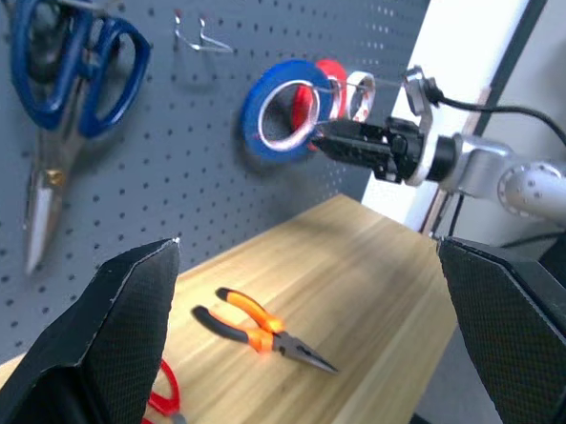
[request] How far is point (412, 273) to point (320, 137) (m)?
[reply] 0.277 m
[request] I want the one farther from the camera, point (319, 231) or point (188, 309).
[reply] point (319, 231)
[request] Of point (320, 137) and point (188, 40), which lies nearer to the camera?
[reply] point (188, 40)
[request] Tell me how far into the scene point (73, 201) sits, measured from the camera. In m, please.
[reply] 0.287 m
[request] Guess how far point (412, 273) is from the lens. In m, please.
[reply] 0.563 m
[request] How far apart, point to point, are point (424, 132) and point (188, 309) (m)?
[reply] 0.312 m
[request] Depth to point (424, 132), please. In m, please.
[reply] 0.387 m
